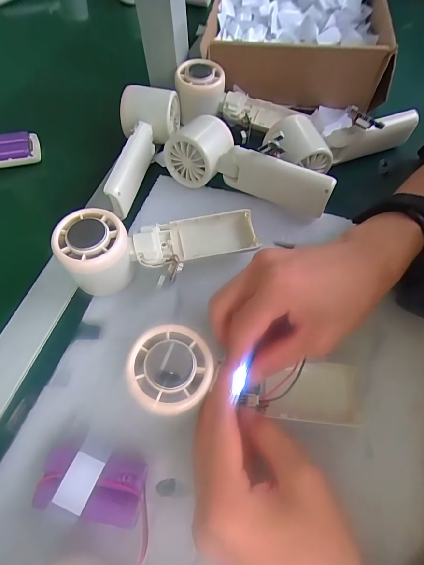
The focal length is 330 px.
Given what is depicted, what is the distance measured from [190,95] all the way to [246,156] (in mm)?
121

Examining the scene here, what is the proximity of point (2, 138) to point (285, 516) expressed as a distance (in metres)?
0.437

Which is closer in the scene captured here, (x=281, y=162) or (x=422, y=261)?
(x=422, y=261)

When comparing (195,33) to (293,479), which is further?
(195,33)

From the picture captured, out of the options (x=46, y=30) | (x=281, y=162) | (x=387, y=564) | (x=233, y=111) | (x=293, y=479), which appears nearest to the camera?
(x=293, y=479)

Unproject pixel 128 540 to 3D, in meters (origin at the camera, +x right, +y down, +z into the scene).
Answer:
(-0.051, 0.158, 0.199)

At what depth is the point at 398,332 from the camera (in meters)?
0.267

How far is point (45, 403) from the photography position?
24.8 centimetres

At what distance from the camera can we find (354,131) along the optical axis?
1.091ft

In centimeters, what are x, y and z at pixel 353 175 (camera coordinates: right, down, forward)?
(15.9, -12.0, 36.6)

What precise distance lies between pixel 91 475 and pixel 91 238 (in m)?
0.163

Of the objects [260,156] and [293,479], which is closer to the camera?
[293,479]

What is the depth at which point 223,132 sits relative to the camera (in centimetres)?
33.8

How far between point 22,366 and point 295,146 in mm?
343

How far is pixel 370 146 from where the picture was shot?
35.4 centimetres

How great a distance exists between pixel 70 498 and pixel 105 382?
77 mm

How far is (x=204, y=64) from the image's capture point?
371 mm

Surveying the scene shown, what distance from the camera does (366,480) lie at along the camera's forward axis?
0.723 ft

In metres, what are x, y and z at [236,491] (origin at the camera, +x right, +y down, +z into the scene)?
(0.013, 0.109, 0.169)

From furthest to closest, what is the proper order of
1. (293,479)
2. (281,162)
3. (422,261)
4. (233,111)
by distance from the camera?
(233,111) > (281,162) > (422,261) > (293,479)

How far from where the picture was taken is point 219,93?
0.367 metres

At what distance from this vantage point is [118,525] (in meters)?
0.203

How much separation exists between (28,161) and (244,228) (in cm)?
26.6
